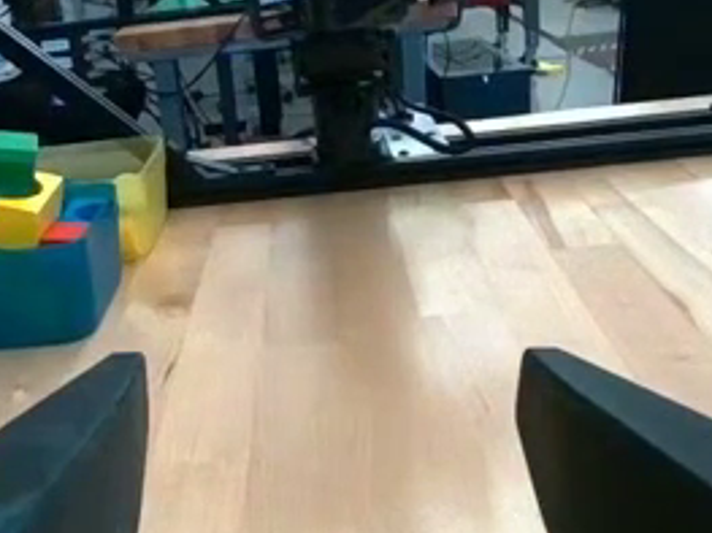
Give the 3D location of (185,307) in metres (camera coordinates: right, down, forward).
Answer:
(-0.105, 0.025, 0.526)

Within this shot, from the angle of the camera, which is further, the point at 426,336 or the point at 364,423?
the point at 426,336

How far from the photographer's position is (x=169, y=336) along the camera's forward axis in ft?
1.609

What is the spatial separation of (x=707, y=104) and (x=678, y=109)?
0.089 ft

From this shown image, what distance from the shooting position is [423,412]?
410 millimetres

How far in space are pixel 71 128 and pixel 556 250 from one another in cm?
41.6

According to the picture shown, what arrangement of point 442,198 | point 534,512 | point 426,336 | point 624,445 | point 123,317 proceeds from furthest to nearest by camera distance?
point 442,198, point 123,317, point 426,336, point 534,512, point 624,445

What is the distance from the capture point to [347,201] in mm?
672

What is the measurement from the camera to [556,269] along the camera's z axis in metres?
0.541

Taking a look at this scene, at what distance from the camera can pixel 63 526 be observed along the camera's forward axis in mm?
71

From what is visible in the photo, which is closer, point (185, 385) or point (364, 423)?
point (364, 423)

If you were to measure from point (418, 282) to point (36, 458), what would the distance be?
46.5cm

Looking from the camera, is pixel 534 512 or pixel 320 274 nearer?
pixel 534 512

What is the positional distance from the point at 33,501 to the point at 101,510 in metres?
0.017

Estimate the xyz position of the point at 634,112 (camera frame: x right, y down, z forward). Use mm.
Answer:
(229, -129, 766)

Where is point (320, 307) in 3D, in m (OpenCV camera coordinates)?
(-0.022, 0.024, 0.515)

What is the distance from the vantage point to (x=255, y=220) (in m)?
0.649

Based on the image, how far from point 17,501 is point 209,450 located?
0.335 m

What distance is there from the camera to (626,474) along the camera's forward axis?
84 millimetres

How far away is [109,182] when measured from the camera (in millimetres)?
570

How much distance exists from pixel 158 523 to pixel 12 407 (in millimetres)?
132

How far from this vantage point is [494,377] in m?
0.434

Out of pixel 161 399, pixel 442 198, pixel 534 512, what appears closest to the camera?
pixel 534 512
